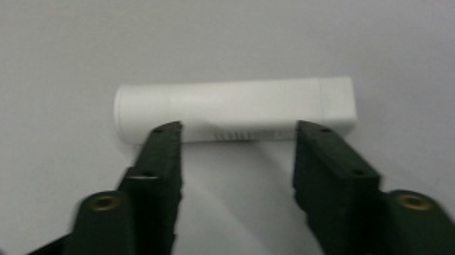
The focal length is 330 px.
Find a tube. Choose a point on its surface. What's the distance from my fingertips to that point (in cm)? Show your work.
Where the fingertips would meet: pixel (237, 144), depth: about 11.2 cm
Tube: pixel (236, 110), depth: about 12.3 cm
Forward = object depth - fingertip depth = 12.3 - 11.2 = 1.1 cm
Right of the fingertips: about 0.1 cm
Down from the fingertips: about -1.2 cm
Straight-line distance = sqrt(forward^2 + right^2 + down^2) = sqrt(1.1^2 + 0.1^2 + (-1.2)^2) = 1.6 cm
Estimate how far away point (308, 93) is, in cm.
11.9
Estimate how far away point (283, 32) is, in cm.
16.1
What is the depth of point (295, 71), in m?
0.15
